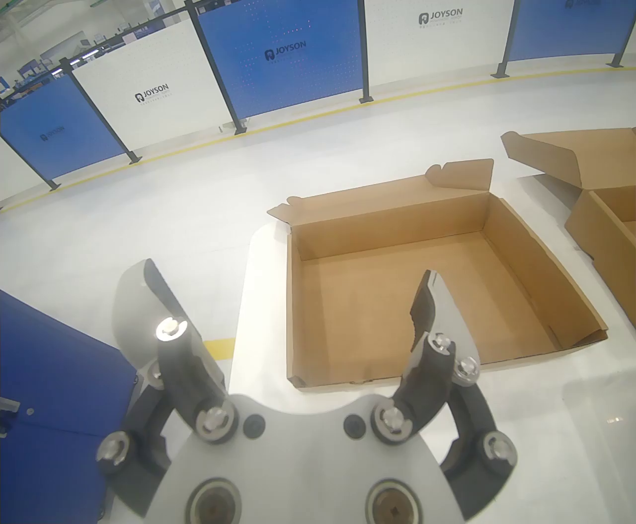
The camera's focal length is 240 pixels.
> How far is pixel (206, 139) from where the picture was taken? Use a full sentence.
Looking through the camera, pixel (206, 139) is about 2.94 m away.
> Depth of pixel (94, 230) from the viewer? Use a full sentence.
In camera coordinates, pixel (94, 230) has a depth of 2.17 m.
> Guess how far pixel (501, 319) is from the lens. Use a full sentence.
The image puts pixel (501, 319) at a depth of 0.29 m.
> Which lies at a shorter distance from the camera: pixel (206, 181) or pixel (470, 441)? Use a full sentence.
Comparing pixel (206, 181) and pixel (470, 441), the smaller distance from the camera belongs to pixel (470, 441).
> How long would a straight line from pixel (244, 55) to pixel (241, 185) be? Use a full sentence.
The actual distance between pixel (244, 55) and pixel (241, 185) is close to 1.41 m.
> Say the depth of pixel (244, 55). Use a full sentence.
The camera depth at pixel (244, 55) is 2.29 m.
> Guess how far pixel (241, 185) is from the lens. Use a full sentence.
Pixel (241, 185) lies at roughly 2.09 m from the camera.
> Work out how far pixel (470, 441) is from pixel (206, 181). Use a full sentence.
The distance from pixel (470, 441) to pixel (206, 181) is 2.57 m.
